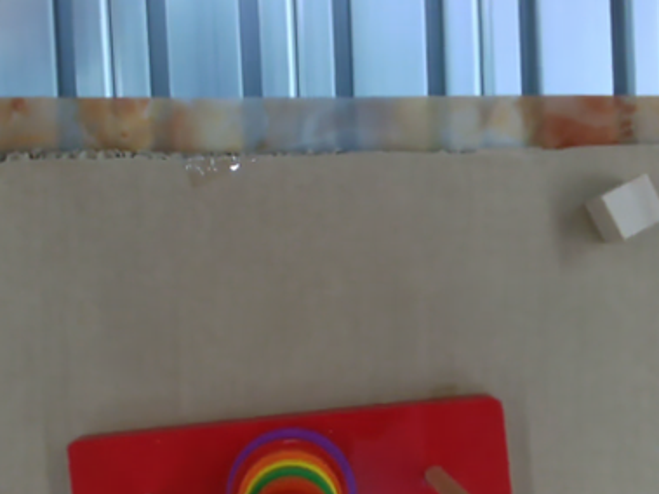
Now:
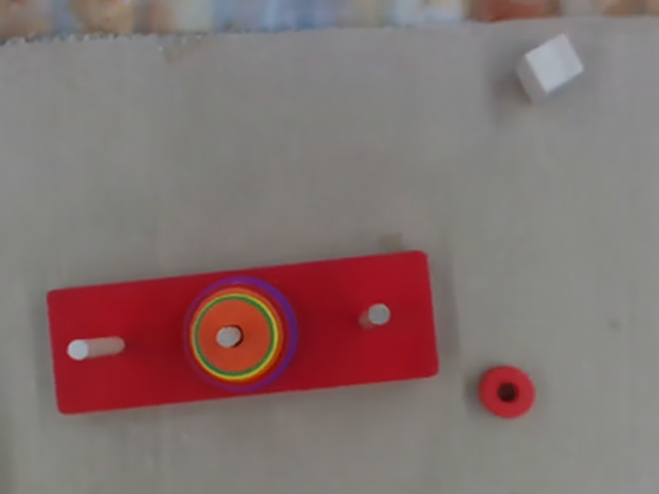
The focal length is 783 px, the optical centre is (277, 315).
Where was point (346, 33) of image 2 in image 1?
[396, 158]
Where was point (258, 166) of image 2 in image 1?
[294, 305]
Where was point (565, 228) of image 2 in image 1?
[638, 383]
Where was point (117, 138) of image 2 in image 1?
[133, 271]
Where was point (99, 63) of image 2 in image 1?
[114, 185]
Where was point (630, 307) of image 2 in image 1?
out of view
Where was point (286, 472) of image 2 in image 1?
out of view
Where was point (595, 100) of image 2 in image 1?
out of view
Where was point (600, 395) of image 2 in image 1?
out of view
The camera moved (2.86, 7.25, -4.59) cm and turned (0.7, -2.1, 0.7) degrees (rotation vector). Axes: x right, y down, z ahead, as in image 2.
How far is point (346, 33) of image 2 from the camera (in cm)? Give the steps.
Match in image 1: (396, 158)
Lens distortion: small
Without the rotation = (396, 158) rotated by (-0.7, 2.1, -0.7) degrees = (423, 165)
Disparity in y = 165 - 33 = 132 px
Pixels from centre = 165 - 315 = -150 px
Depth = (focal length * move down - pixels from centre * move ahead) / disparity = (783 * 7.25 - (-150) * (-4.59)) / 132 = (5676.75 - 688.5) / 132 = 4988.25 / 132 = 37.8 cm
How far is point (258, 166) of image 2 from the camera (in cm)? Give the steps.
Match in image 1: (294, 305)
Lens distortion: small
Without the rotation = (294, 305) rotated by (-0.7, 2.1, -0.7) degrees = (323, 314)
Disparity in y = 314 - 166 = 148 px
Pixels from centre = 314 - 315 = -1 px
Depth = (focal length * move down - pixels from centre * move ahead) / disparity = (783 * 7.25 - (-1) * (-4.59)) / 148 = (5676.75 - 4.59) / 148 = 5672.16 / 148 = 38.3 cm
